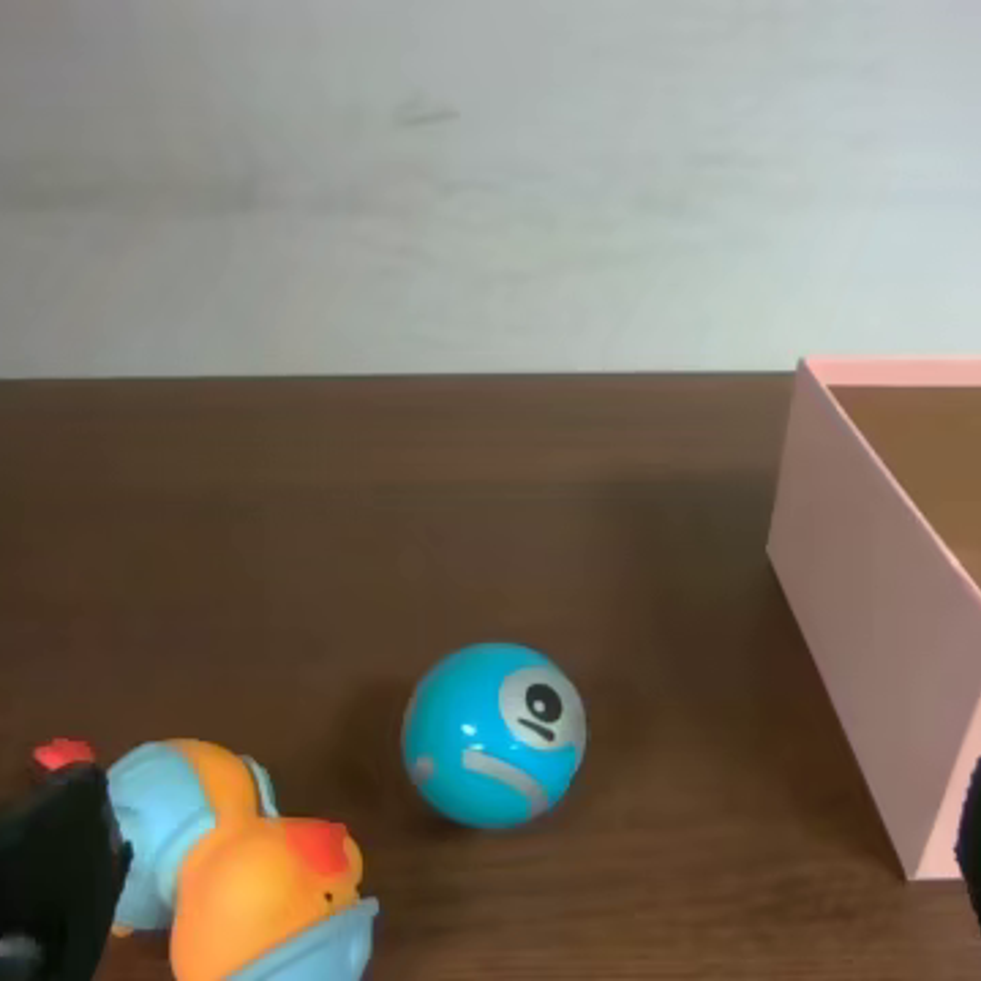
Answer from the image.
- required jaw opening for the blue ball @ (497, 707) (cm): 5
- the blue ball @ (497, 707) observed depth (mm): 262
